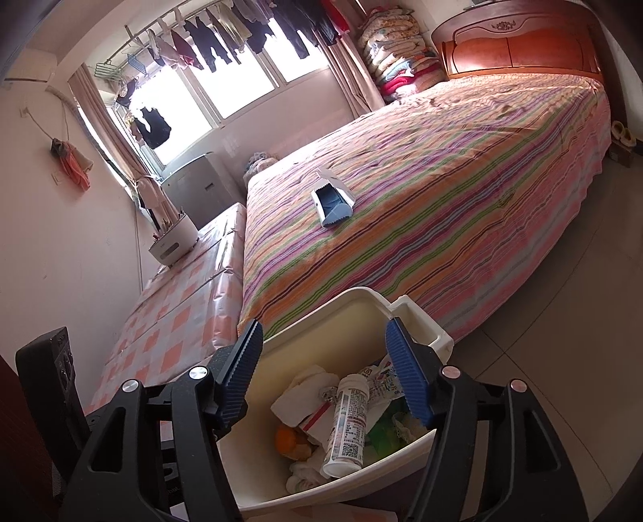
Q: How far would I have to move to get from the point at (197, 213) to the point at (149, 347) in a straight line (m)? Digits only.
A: 1.91
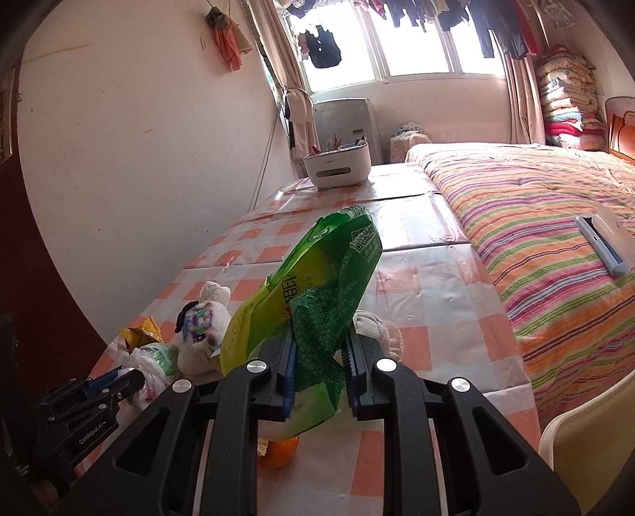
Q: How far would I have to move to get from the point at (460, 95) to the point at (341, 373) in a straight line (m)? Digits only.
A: 2.82
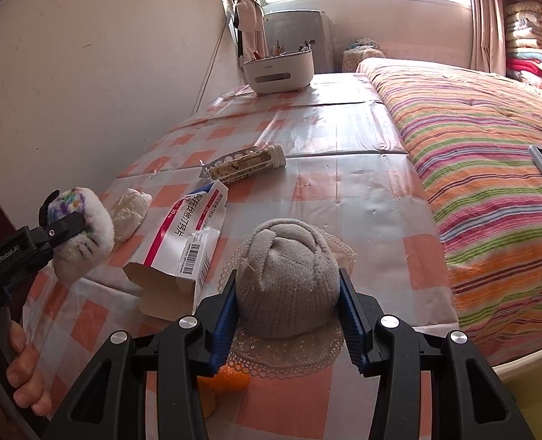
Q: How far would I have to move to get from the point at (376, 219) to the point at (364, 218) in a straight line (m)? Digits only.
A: 0.01
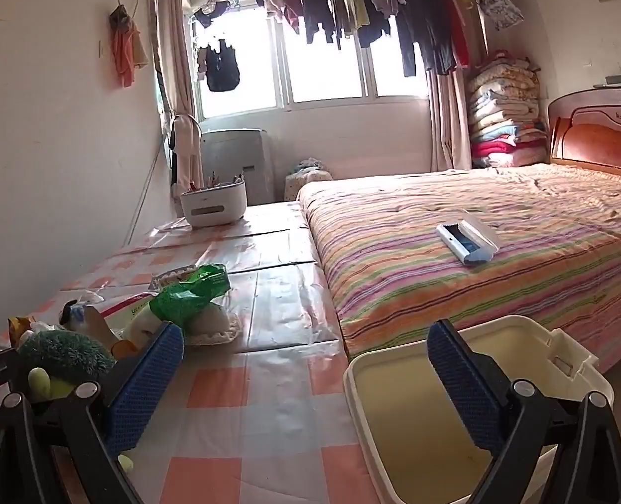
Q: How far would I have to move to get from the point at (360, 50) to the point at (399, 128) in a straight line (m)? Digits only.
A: 0.85
